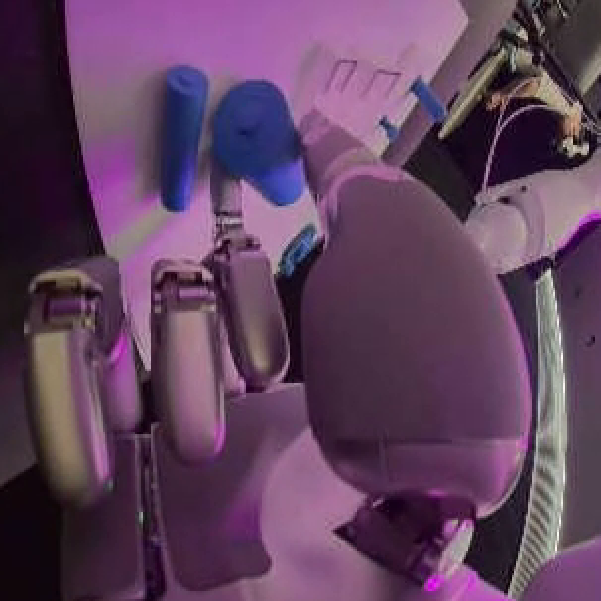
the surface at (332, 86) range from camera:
4.6 inches
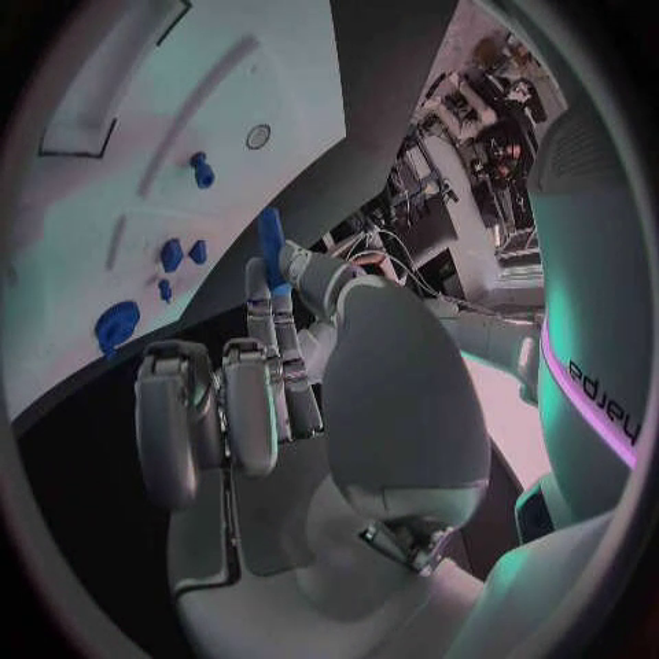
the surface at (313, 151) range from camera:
7.2 inches
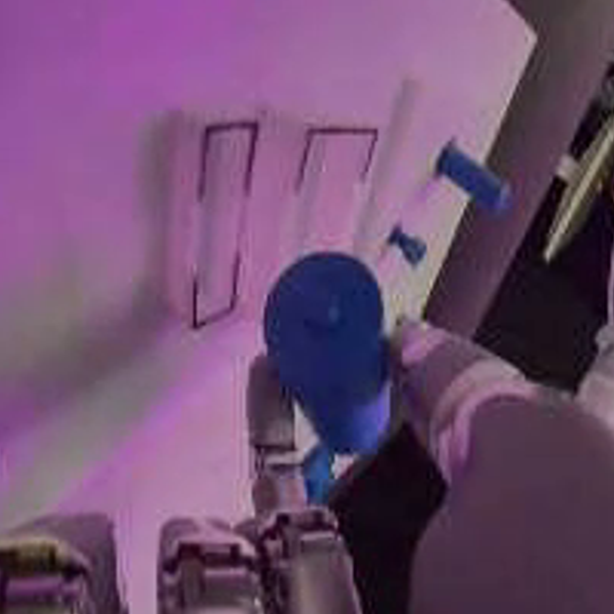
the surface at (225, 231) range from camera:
5.2 inches
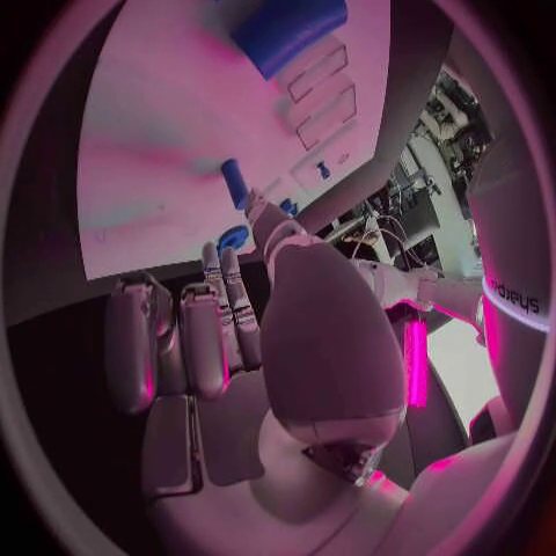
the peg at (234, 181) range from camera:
4.8 inches
